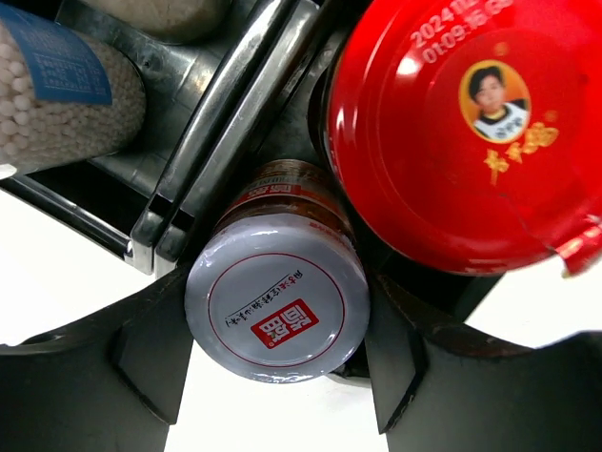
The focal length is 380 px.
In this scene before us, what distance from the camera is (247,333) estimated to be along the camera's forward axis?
105mm

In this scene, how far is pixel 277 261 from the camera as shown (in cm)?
9.9

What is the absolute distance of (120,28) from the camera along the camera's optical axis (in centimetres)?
18.8

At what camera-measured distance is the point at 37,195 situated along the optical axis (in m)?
0.176

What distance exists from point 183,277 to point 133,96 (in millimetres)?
114

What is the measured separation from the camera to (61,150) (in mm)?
137

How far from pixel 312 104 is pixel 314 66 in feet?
0.061

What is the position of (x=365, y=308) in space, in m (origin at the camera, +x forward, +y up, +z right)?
(0.096, -0.021, 0.016)

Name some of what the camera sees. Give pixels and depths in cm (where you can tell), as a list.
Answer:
- red-capped jar (463,132)
- silver-lidded jar (275,318): 10.4 cm

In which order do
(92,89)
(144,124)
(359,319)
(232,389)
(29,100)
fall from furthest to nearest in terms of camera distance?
1. (232,389)
2. (144,124)
3. (92,89)
4. (29,100)
5. (359,319)

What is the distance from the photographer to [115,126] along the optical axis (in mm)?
167

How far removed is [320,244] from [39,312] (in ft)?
0.732

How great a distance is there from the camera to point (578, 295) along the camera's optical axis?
0.227m

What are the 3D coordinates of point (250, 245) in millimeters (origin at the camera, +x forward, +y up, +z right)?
(98, -5, -13)

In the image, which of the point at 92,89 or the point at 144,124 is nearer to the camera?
the point at 92,89

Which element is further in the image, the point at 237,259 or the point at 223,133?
the point at 223,133

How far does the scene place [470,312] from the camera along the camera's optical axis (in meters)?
0.150

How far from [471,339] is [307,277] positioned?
44mm
